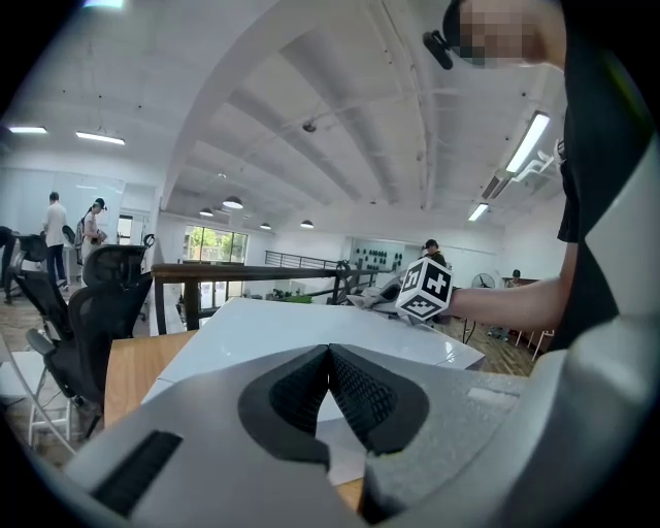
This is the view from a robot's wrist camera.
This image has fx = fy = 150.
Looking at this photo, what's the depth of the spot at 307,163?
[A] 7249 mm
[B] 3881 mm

[B]

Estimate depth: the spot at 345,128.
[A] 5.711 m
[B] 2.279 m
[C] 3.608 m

[B]

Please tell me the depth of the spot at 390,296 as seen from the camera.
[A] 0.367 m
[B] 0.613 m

[A]

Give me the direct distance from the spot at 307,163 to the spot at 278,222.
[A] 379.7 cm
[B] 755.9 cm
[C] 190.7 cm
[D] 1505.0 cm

[A]

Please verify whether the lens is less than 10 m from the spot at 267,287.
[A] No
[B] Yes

[B]

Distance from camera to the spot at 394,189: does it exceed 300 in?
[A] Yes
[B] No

[B]

